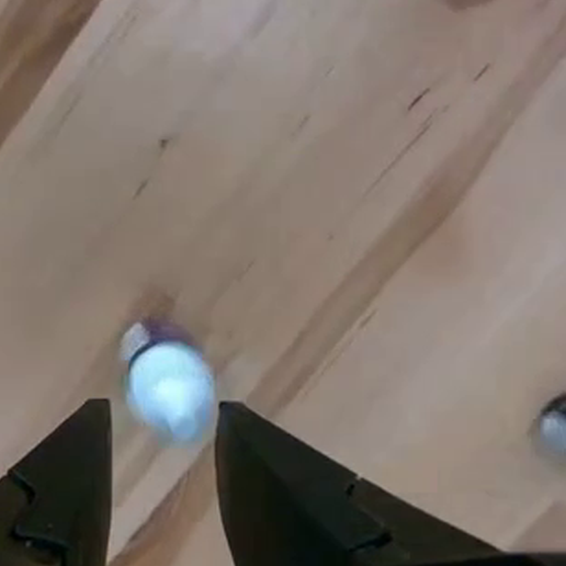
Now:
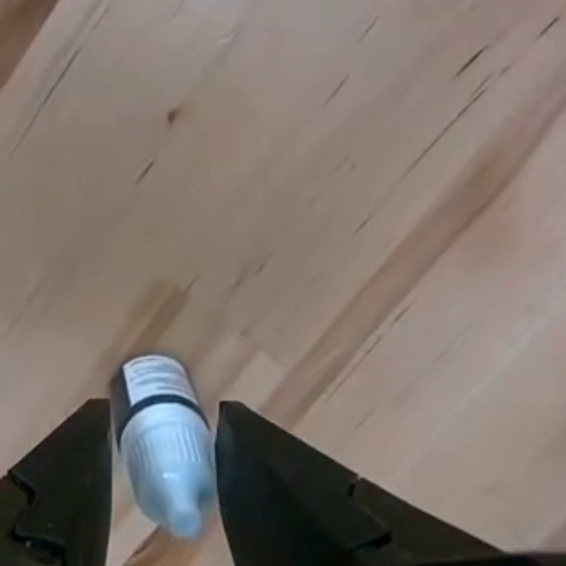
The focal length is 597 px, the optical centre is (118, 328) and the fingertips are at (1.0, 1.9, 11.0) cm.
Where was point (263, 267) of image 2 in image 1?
[244, 274]
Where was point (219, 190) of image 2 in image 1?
[202, 206]
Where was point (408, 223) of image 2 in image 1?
[370, 237]
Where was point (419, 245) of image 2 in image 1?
[381, 257]
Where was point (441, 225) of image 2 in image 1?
[400, 240]
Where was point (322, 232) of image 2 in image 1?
[294, 245]
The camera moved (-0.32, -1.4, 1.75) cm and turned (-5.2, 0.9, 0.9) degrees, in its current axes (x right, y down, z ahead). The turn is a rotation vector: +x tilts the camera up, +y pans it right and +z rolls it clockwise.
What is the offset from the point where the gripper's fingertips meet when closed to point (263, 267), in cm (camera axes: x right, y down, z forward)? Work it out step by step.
In image 1: (244, 274)
Lens distortion: small
Without the rotation = (244, 274) rotated by (5.2, -0.9, -0.9) degrees = (234, 217)
Shift in y = 217 - 267 = -50 px
Pixels from centre = 217 - 328 = -111 px
Depth = (focal length * move down - pixels from centre * move ahead) / shift = (597 * (-1.4) - (-111) * 1.75) / (-50) = (-835.8 - (-194.25)) / (-50) = -641.55 / (-50) = 12.8 cm
Right of the camera = (x - centre x) * depth / focal length = (263 - 118) * 12.8 / 597 = 3.1 cm
Down from the camera = (y - centre y) * depth / focal length = (267 - 328) * 12.8 / 597 = -1.3 cm
From the fingertips = (right, down, depth) - fingertips = (3.1, -1.3, 12.8) - (1.0, 1.9, 11.0) = (2.1, -3.2, 1.8) cm
Would the fingertips close on that exact spot? no
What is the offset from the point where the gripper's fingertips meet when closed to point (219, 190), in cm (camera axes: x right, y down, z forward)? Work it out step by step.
In image 1: (202, 206)
Lens distortion: small
Without the rotation = (202, 206) rotated by (5.2, -0.9, -0.9) degrees = (192, 147)
Shift in y = 147 - 190 = -43 px
Pixels from centre = 147 - 328 = -181 px
Depth = (focal length * move down - pixels from centre * move ahead) / shift = (597 * (-1.4) - (-181) * 1.75) / (-43) = (-835.8 - (-316.75)) / (-43) = -519.05 / (-43) = 12.1 cm
Right of the camera = (x - centre x) * depth / focal length = (219 - 118) * 12.1 / 597 = 2.0 cm
Down from the camera = (y - centre y) * depth / focal length = (190 - 328) * 12.1 / 597 = -2.8 cm
From the fingertips = (right, down, depth) - fingertips = (2.0, -2.8, 12.1) - (1.0, 1.9, 11.0) = (1.0, -4.7, 1.1) cm
Would the fingertips close on that exact spot? no
